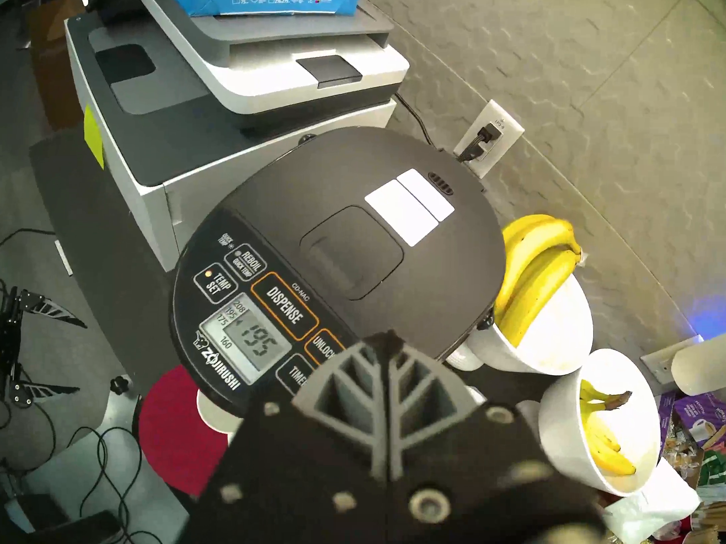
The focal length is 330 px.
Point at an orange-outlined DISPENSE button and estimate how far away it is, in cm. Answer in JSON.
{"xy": [272, 293], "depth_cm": 19.2}
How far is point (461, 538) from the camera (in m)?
0.04
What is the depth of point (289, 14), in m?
0.35
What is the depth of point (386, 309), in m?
0.21
